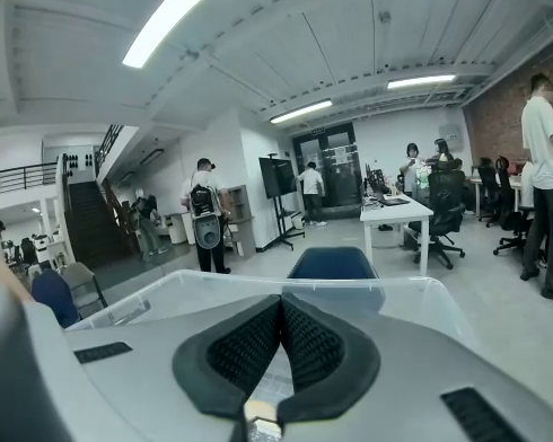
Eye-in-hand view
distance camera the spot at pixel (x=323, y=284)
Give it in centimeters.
That's 29.5 centimeters.

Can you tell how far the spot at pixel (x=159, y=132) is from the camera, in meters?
Around 3.017 meters.

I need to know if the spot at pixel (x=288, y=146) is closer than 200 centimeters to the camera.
No.

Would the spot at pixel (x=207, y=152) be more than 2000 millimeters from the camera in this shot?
Yes.

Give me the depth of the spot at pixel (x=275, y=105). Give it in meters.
The spot at pixel (x=275, y=105) sits about 3.026 meters away.

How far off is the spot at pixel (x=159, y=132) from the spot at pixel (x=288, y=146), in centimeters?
Around 323.8 centimeters, point to point.

